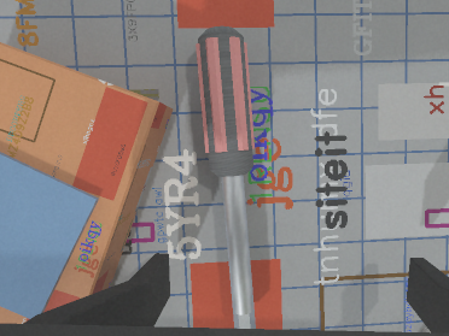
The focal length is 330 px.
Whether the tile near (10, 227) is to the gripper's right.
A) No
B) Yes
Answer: A
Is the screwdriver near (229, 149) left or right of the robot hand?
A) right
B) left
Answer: B
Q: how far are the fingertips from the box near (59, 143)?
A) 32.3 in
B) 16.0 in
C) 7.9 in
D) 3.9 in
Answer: D
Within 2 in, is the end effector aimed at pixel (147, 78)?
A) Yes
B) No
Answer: B
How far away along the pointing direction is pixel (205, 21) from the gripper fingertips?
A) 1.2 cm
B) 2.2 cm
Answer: B
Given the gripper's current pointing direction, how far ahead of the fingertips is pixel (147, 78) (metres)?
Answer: 0.018 m
